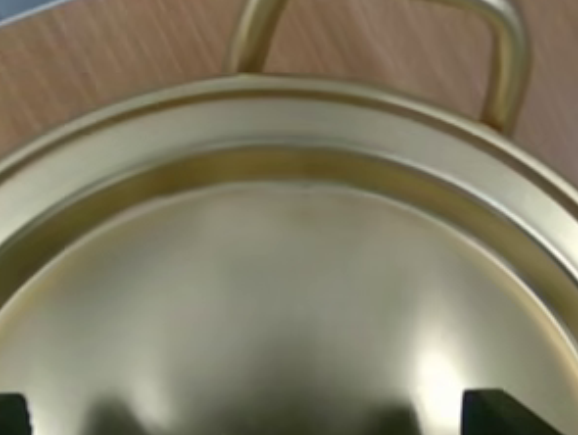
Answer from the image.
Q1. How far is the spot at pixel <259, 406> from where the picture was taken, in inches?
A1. 5.6 inches

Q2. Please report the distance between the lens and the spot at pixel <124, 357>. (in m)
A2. 0.147 metres

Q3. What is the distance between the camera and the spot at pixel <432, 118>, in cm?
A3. 14.3 centimetres

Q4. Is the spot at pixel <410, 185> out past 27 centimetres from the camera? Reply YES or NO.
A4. NO

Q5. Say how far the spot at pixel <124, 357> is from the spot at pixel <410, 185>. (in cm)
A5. 6.4 centimetres

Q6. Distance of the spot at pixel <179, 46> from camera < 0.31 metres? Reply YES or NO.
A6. YES

